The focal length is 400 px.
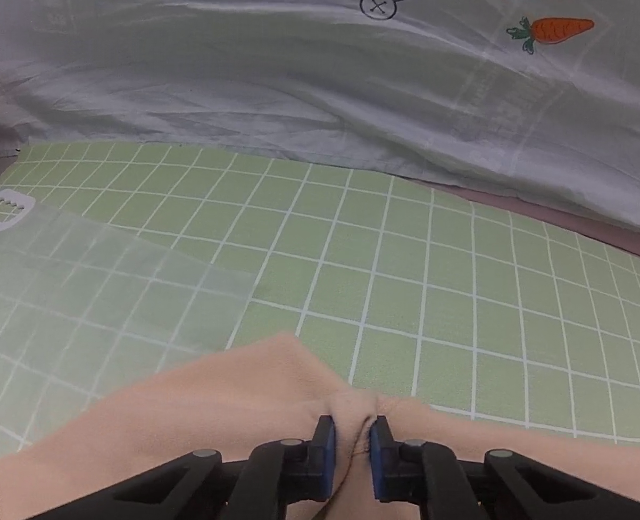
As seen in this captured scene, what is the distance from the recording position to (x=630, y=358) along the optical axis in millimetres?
240

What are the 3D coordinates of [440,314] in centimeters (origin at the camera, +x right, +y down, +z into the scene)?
(8.1, 3.6, 25.9)

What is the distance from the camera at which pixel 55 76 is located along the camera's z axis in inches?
14.35

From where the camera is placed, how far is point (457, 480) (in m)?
0.072

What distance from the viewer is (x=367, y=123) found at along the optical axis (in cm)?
34.7

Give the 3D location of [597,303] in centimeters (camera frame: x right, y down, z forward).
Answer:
(23.5, 2.7, 27.8)

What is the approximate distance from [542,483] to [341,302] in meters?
0.197

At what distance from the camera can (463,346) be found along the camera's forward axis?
0.242 metres

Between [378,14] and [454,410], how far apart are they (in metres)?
0.297

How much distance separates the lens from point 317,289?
26.8 centimetres

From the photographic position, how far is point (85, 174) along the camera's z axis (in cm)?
36.6

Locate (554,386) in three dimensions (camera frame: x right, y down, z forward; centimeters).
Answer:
(15.7, 7.9, 22.3)

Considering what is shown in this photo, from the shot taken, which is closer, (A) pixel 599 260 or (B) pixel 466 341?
(B) pixel 466 341

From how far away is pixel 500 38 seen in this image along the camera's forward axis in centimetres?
26.5

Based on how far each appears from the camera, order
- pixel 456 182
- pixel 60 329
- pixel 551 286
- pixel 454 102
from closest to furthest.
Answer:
pixel 60 329, pixel 551 286, pixel 454 102, pixel 456 182

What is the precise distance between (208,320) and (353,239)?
0.125 m

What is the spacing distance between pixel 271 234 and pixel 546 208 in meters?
0.262

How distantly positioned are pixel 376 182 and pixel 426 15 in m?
0.159

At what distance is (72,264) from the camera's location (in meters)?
0.277

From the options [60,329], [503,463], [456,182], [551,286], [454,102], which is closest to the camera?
[503,463]

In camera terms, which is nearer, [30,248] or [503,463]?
[503,463]

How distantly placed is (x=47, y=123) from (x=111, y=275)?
1.030 feet

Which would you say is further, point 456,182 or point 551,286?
point 456,182
